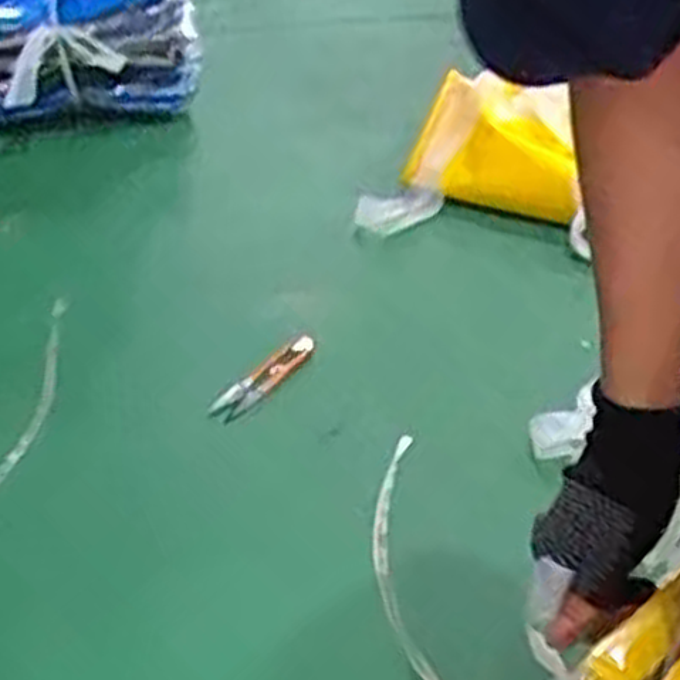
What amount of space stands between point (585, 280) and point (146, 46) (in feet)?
2.064

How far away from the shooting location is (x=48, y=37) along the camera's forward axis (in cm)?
132.9

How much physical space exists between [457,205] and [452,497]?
18.18 inches

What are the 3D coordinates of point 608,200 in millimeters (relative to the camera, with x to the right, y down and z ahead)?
(118, -60, 481)

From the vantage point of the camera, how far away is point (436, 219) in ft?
3.830

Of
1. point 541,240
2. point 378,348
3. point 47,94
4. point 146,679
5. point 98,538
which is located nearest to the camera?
point 146,679

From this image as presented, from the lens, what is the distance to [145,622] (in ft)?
2.423

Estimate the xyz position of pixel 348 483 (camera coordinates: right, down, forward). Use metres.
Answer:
(0.007, 0.109, 0.829)

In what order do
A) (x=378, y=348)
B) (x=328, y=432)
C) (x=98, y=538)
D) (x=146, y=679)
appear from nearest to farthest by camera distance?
(x=146, y=679) → (x=98, y=538) → (x=328, y=432) → (x=378, y=348)

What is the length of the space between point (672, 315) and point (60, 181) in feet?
2.887

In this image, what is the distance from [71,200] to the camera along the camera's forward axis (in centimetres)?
120.6

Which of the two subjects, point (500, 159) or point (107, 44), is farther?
point (107, 44)

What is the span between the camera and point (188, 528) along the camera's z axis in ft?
2.590

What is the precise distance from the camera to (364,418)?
2.880 ft

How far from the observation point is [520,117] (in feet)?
4.080

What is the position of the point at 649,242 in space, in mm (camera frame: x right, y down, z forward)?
(135, -42, 477)

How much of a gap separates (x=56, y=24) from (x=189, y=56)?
0.520 feet

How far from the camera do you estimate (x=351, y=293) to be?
1.024m

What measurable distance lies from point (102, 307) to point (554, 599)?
662 mm

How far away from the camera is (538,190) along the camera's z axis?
1.212 meters

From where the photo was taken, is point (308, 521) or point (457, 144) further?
point (457, 144)

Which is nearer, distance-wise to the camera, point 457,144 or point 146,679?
point 146,679

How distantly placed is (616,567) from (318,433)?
39.7 centimetres
